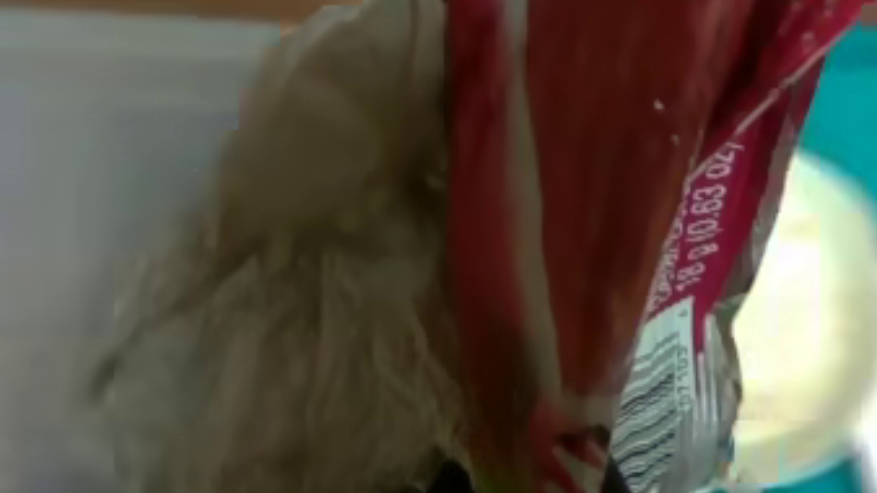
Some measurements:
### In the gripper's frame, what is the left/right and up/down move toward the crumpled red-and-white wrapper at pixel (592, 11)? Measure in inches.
right 0.3 inches, up 1.9 inches

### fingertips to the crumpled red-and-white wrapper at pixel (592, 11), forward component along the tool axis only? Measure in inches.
0.3 inches

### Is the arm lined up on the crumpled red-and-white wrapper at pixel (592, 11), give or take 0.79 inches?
no

